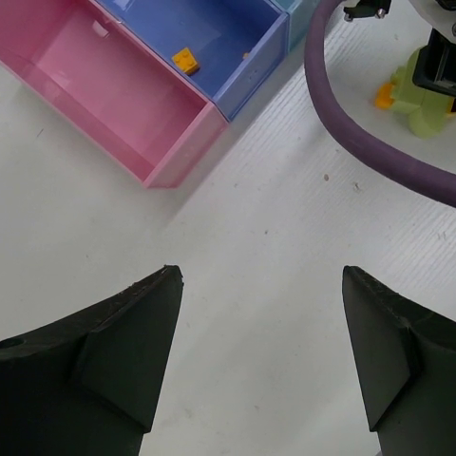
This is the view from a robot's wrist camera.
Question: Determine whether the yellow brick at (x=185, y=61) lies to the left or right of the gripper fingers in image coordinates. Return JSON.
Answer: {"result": "left"}

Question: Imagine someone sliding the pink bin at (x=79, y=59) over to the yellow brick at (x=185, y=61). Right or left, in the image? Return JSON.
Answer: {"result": "right"}

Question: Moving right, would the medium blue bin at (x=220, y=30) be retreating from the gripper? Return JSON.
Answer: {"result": false}

